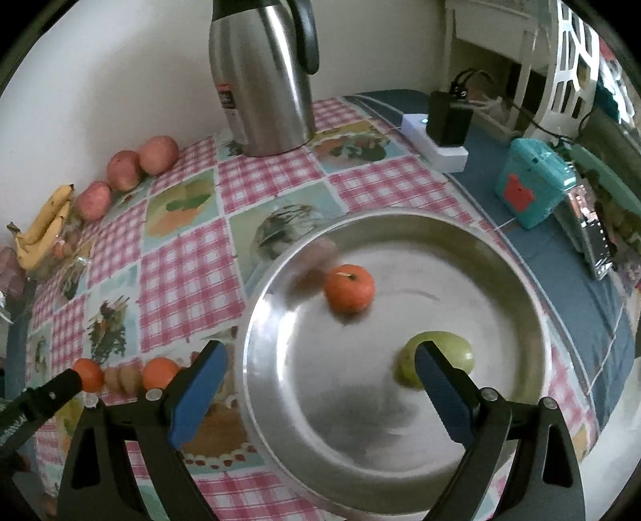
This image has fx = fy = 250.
[request] A time-of-flight sensor at the camera times light round trips. Which gives the shorter round trip: the orange at <348, 288> or the white power strip at <448, 160>?
[reply] The orange
[request] Trimming the picture from its right side, which would disappear sooner: the green fruit at <457, 350> or the orange at <348, 288>?
[reply] The green fruit
[request] Suppose the image is mirrored top-to-bottom; is the white power strip at <448, 160> then positioned higher in it than the orange at <348, 288>?
[reply] No
[request] Using a heat-style depth colormap where near is light and far is dark, would the white power strip at <448, 160> or the orange at <348, 288> be the darker patch? Answer the white power strip at <448, 160> or the orange at <348, 288>.
[reply] The white power strip
[request] After rotating this photo by 180 degrees, is the orange at <348, 288> to the right or left of the green fruit at <457, 350>?
[reply] Right
[request] To push the white power strip at <448, 160> off the farther of the photo's left and right edges, which side of it do I poke, right or left?
[reply] Right
